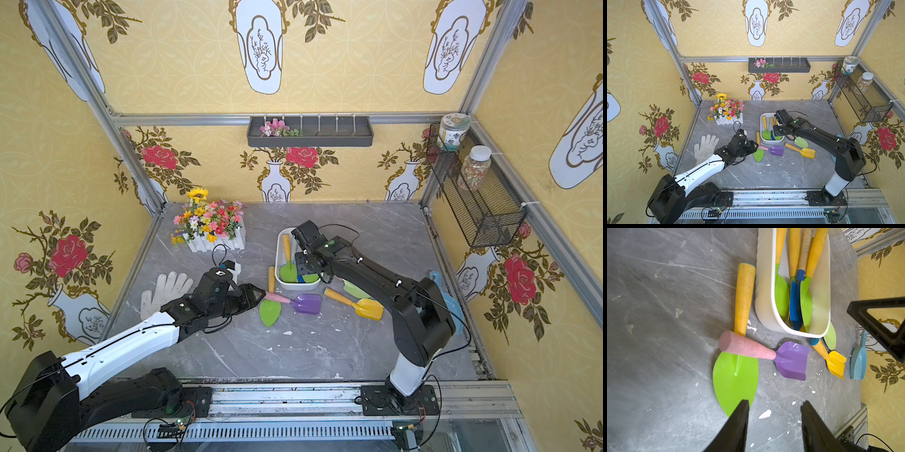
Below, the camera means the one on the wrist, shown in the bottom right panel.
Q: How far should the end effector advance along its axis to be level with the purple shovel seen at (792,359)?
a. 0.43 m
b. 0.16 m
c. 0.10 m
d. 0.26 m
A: b. 0.16 m
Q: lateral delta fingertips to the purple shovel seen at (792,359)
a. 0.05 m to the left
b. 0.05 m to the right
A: b. 0.05 m to the right
